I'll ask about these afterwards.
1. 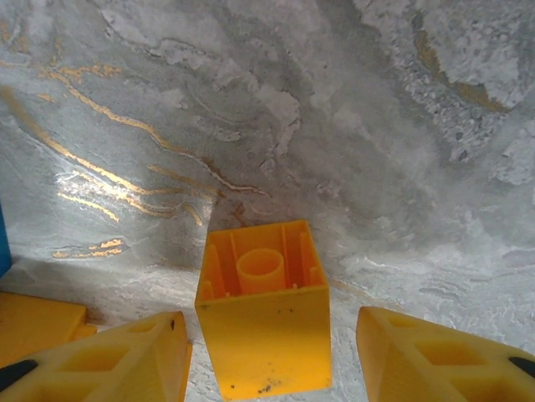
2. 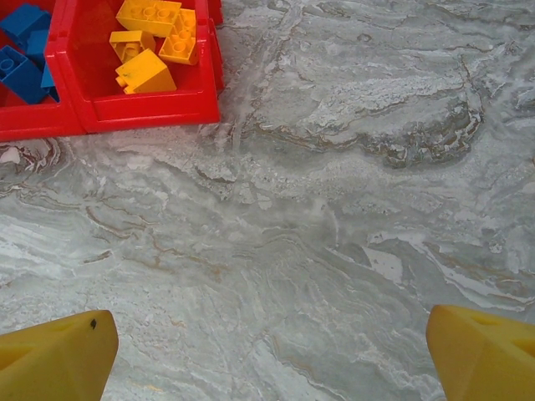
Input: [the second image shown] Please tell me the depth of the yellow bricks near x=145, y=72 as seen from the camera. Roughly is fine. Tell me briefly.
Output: It's roughly 30 centimetres from the lens.
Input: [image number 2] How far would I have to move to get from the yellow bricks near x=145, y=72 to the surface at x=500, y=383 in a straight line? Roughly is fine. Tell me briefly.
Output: The distance is about 32 centimetres.
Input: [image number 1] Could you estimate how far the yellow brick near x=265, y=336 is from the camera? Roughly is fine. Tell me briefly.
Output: I'd estimate 8 centimetres.
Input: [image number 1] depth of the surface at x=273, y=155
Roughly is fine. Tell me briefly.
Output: It's 9 centimetres away.
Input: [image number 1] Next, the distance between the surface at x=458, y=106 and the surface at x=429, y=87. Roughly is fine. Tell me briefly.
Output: I get 1 centimetre.
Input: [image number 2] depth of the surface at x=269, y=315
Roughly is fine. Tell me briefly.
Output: Looks like 25 centimetres.
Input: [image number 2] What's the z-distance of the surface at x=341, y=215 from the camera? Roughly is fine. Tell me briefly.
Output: 27 centimetres, roughly.
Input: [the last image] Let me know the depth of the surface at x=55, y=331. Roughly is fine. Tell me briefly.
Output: Approximately 8 centimetres.
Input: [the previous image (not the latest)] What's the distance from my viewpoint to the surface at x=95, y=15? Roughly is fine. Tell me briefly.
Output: Approximately 7 centimetres.
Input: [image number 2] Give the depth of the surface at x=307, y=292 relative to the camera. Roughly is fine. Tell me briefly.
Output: Estimated at 25 centimetres.
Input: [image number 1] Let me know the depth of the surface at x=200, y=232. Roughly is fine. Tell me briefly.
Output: That's 10 centimetres.
